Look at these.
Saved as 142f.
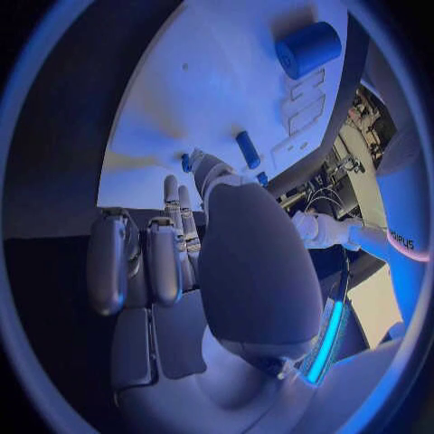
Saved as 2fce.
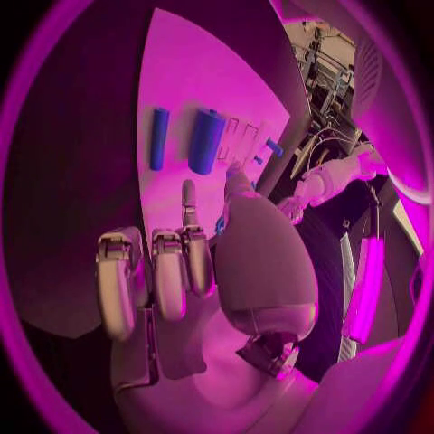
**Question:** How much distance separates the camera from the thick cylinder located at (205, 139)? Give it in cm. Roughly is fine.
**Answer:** 12 cm

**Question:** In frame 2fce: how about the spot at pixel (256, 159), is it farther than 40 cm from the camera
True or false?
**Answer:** False

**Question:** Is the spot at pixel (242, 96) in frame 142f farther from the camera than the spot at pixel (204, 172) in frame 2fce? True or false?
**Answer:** False

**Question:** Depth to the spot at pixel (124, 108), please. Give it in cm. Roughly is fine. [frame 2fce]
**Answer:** 7 cm

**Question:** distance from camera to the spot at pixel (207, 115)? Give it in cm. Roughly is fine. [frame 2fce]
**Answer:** 11 cm

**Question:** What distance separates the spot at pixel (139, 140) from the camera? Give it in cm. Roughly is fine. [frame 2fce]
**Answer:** 10 cm

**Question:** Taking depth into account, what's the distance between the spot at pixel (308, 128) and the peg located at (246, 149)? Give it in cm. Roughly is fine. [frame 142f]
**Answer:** 17 cm

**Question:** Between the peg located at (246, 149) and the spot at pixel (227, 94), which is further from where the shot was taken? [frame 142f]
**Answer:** The peg located at (246, 149)

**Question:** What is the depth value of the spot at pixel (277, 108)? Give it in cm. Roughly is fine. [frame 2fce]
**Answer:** 22 cm

